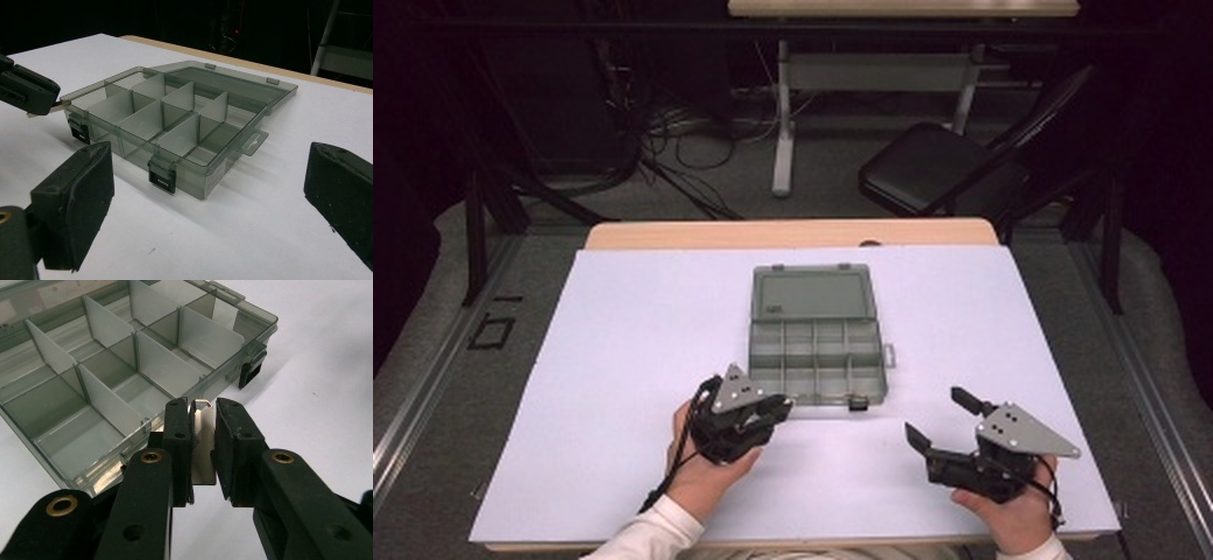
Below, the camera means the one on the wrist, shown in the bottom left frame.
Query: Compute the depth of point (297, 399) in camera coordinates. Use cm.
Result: About 21.1 centimetres from the camera.
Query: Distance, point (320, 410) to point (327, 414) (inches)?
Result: 0.2 inches or so.
